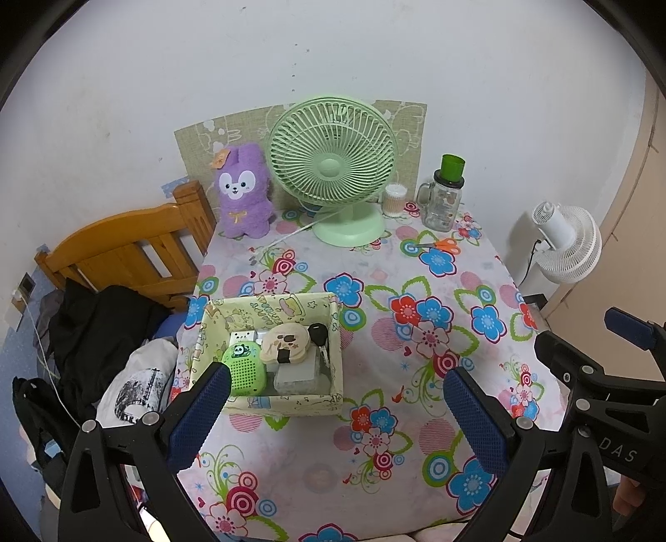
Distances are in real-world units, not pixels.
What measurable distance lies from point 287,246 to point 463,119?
0.550 meters

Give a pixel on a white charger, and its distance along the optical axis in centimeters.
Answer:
(242, 335), 39.7 centimeters

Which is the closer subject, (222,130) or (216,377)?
(216,377)

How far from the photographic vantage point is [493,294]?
18.17 inches

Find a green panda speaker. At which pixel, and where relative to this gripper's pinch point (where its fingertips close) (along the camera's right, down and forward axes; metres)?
(244,370), offset (-0.132, 0.082, 0.215)

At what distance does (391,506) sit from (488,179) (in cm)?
82.2

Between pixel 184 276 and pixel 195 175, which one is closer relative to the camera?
pixel 195 175

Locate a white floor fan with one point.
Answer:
(568, 246)

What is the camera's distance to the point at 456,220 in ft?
2.009

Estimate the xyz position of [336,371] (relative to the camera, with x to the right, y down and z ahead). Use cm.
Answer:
(0.2, 9.4, 29.0)

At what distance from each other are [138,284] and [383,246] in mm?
872

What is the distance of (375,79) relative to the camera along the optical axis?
16.01 inches

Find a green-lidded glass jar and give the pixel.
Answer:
(443,195)

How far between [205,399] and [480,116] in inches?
29.50

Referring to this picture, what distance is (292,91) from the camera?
1.364 feet

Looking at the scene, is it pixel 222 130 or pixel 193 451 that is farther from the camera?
pixel 222 130

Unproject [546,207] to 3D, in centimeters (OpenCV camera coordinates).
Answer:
(64.9, -25.5, 55.4)

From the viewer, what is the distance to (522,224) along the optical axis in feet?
2.490

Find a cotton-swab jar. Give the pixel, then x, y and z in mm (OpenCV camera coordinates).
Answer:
(394,200), at (143, -219, 579)

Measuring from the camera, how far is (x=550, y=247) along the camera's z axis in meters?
0.613

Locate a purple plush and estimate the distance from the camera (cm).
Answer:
(244,192), 50.8 cm

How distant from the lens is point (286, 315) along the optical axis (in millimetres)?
384

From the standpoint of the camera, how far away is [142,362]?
1.743 feet
